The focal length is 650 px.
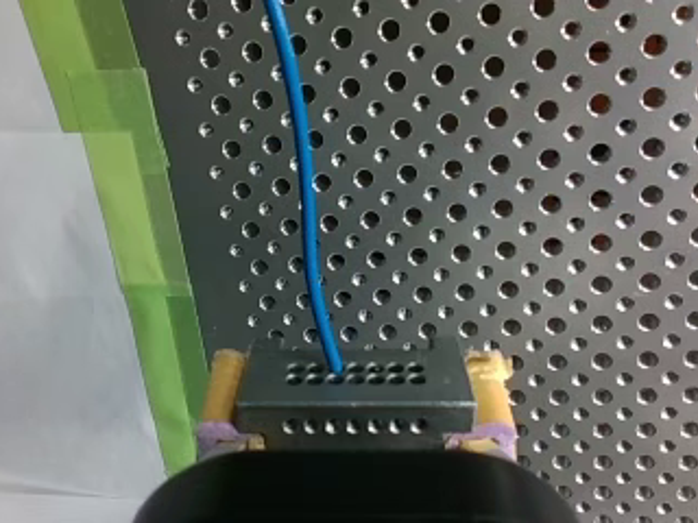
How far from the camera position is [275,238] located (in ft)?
1.048

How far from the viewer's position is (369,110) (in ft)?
0.942

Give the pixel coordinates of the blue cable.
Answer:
(306, 184)

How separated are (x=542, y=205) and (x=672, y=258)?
0.061m

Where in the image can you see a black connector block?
(350, 393)

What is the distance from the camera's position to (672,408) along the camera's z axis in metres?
0.319

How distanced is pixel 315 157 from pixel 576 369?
0.161 m

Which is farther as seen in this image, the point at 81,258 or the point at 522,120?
the point at 81,258

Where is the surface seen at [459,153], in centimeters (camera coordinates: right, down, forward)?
(4.8, -4.7, 28.6)

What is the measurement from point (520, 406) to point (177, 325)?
18.4cm

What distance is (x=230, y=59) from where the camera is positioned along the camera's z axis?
0.289m

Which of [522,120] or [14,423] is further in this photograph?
[14,423]

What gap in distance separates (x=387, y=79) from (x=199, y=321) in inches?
6.33

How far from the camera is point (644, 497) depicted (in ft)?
1.112

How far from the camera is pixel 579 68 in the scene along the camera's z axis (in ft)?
0.863

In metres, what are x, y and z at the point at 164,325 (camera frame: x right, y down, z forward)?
(-0.100, 0.035, 0.355)

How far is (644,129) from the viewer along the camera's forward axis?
0.267 m

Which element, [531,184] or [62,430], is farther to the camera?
[62,430]

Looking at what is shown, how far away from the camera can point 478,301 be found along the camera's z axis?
312 mm
